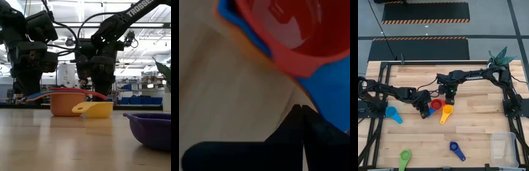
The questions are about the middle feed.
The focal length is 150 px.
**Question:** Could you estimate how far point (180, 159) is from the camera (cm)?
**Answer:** 11.6cm

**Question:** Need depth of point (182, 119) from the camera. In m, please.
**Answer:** 0.114m

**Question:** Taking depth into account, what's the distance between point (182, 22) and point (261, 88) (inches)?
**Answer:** 2.7in

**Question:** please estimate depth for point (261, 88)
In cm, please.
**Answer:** 12.7cm

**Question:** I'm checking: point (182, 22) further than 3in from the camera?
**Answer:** Yes

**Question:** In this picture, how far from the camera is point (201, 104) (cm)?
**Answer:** 11.7cm

